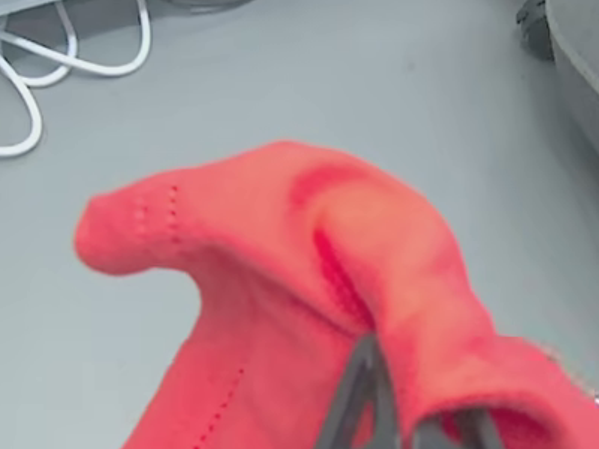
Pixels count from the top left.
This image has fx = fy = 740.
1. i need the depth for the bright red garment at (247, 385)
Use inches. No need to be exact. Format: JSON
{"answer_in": 4}
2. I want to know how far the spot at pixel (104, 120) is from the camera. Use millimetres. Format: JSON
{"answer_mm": 654}
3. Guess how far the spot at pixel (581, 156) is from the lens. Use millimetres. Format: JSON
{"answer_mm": 614}
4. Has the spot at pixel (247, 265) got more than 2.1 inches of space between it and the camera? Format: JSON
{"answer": true}
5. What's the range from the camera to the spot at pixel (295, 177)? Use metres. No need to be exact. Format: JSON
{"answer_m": 0.10}
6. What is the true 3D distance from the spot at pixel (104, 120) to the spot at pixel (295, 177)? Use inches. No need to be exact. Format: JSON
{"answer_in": 23}
